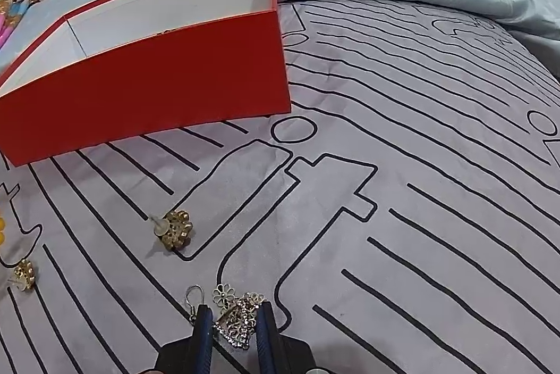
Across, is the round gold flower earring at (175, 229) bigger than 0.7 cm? yes
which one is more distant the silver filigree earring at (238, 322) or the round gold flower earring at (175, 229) It's the round gold flower earring.
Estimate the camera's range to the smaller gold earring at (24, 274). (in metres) Around 0.162 m.
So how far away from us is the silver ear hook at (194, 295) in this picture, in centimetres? Close to 13.9 cm.
